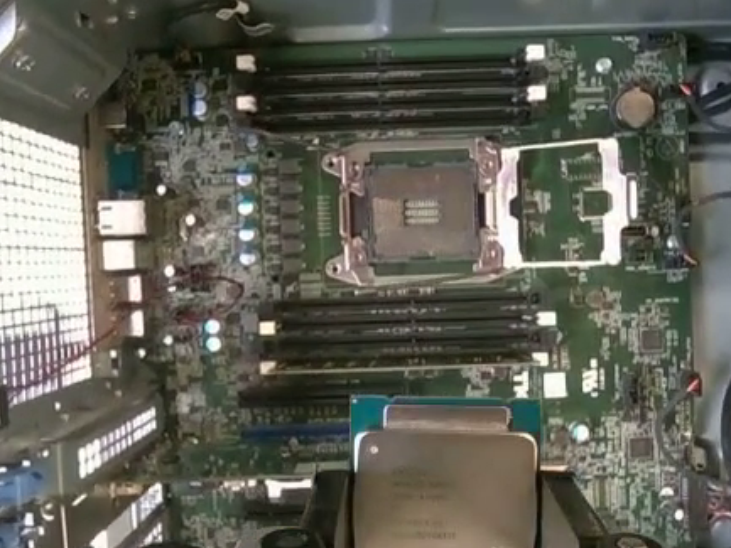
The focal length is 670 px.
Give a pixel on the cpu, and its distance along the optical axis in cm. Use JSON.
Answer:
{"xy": [448, 508], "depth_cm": 15.4}

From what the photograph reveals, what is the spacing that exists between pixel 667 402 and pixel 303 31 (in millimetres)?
269

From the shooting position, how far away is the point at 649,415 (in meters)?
0.35

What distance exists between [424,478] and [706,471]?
0.898ft

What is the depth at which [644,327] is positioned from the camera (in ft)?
1.15

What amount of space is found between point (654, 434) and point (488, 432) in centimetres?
24.0

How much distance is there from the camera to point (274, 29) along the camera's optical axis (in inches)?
13.41

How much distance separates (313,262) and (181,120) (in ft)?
0.34

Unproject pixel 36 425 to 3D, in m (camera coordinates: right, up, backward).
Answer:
(-0.132, -0.061, -0.270)

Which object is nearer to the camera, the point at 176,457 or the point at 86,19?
the point at 86,19

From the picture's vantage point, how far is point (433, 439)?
155 millimetres

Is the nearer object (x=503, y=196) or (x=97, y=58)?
(x=97, y=58)

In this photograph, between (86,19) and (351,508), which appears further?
(86,19)

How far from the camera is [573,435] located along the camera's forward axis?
1.157 feet

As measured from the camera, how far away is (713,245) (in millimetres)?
364

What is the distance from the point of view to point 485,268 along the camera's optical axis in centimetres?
35.0

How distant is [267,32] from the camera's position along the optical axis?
0.34m

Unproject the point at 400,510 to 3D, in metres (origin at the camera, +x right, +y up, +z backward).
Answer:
(0.008, -0.056, -0.155)

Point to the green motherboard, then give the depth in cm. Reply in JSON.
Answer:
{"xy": [611, 334], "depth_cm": 35.2}
